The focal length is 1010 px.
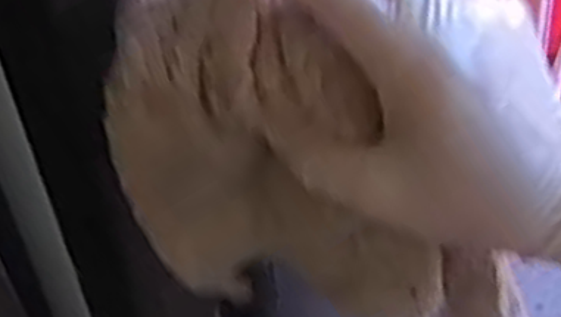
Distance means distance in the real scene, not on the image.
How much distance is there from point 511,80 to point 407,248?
0.073 metres

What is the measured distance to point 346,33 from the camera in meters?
0.315

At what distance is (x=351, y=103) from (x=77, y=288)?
0.249 m

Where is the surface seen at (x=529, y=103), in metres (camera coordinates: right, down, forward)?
(0.082, -0.018, 0.328)

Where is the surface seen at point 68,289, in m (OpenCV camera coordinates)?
(-0.107, 0.067, 0.525)

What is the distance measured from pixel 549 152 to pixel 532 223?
2.4 cm

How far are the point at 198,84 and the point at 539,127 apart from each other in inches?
4.45

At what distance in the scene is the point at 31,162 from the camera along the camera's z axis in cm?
45.6

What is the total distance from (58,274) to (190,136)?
196 millimetres

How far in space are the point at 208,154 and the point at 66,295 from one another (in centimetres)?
20.9

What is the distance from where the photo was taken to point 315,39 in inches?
12.84

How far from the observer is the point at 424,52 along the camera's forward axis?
0.309 meters

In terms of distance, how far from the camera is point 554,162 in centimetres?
32.7

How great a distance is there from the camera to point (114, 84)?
347 millimetres

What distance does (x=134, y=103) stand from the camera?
1.138 ft

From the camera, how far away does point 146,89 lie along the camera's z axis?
0.342 meters

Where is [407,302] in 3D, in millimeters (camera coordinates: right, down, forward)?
(46, 53, 366)

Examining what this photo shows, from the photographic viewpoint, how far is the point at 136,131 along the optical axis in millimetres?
353
